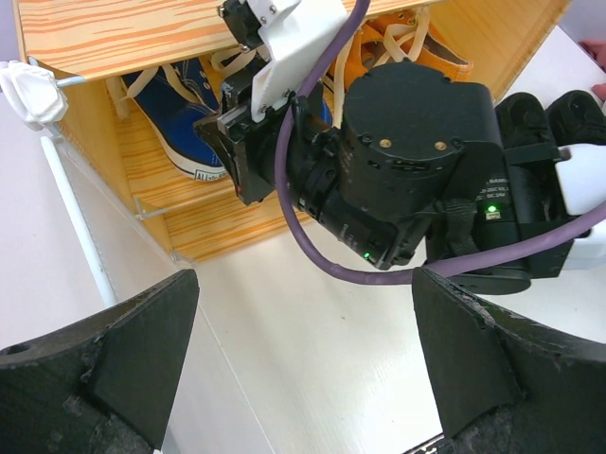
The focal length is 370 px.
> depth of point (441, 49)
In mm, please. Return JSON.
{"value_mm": 390}
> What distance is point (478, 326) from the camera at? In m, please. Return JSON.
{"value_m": 0.085}
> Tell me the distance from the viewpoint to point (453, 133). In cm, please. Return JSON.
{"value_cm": 14.3}
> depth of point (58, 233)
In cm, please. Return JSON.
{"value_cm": 48.9}
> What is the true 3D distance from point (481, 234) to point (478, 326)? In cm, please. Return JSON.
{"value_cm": 13.2}
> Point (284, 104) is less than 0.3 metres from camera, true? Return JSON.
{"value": true}
